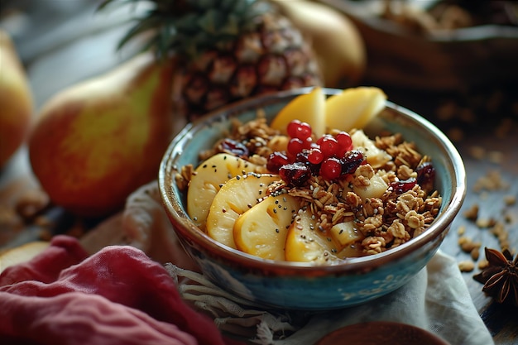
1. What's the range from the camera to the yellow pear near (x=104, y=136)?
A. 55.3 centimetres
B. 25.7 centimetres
A
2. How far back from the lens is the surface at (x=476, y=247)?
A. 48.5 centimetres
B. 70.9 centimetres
A
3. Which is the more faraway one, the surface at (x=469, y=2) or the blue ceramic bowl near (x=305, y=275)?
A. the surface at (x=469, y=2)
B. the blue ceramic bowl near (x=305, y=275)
A
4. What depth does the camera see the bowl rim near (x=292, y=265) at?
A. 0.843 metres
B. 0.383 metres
B
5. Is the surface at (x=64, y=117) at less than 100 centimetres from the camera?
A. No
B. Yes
B
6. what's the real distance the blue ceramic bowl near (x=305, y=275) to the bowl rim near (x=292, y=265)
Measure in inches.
0.3 inches
